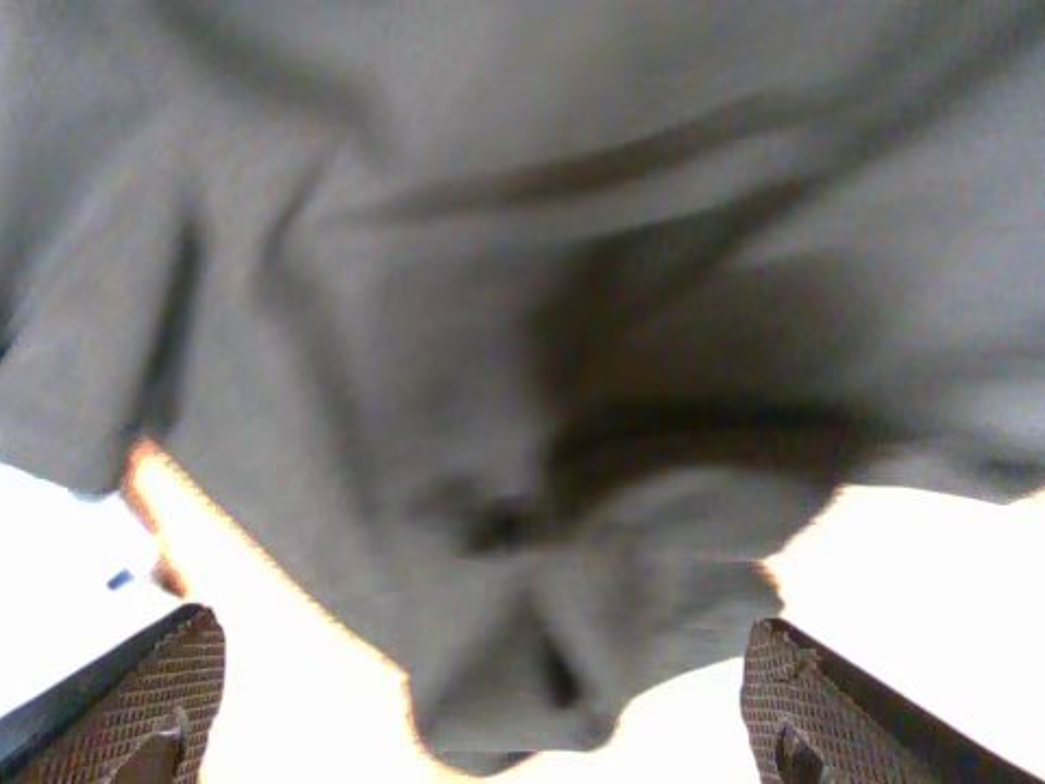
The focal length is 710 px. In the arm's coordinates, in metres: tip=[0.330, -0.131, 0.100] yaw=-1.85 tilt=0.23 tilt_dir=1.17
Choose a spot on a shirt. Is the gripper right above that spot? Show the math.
Shirt: at (508, 327)
Spot straight below the gripper: (578, 360)
Gap right in the image ≈ -0.019 m
Gap up in the image ≈ 0.007 m
Image right, in the arm's axes = (cos(yaw), sin(yaw)) = (cos(-1.85), sin(-1.85)) = (-0.276, -0.961)
Image up, in the arm's axes = (-sin(yaw), cos(yaw)) = (0.961, -0.276)
Move = gap right × image right + gap up × image up = -0.019 × (-0.276, -0.961) + 0.007 × (0.961, -0.276) = (0.012, 0.016) m
Target = tip + move = (0.330, -0.131) + (0.012, 0.016) = (0.342, -0.115) m
Length of the move = √(0.012² + 0.016²) = 0.02000 m
Lined up (within 0.02 m)? 0.02000 ≥ 0.02, so no
